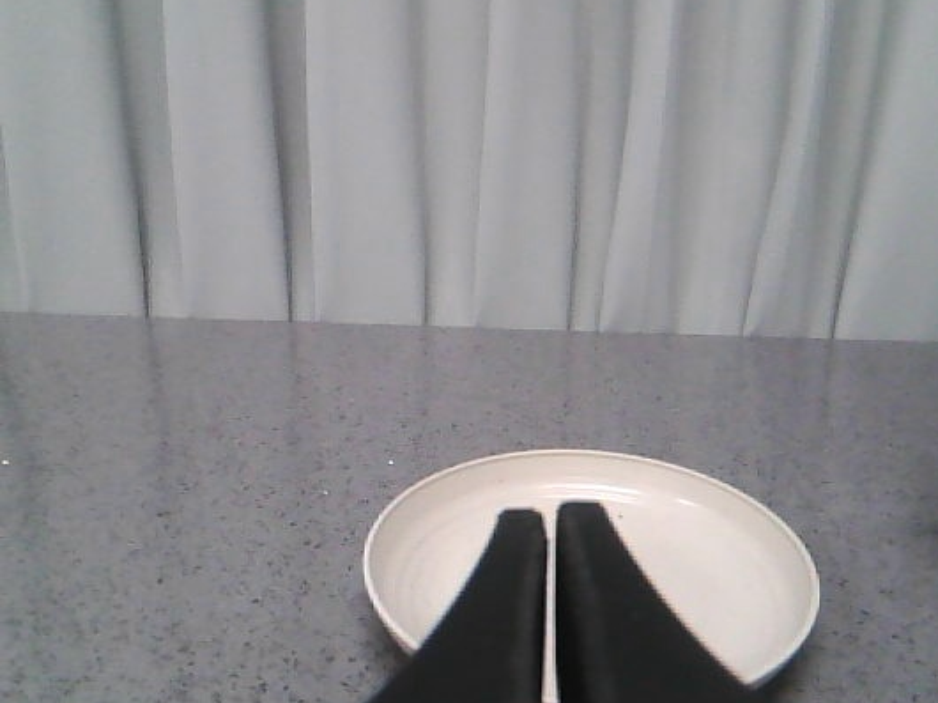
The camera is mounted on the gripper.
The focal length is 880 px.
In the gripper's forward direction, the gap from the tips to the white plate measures 24.5 centimeters.
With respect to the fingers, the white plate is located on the right.
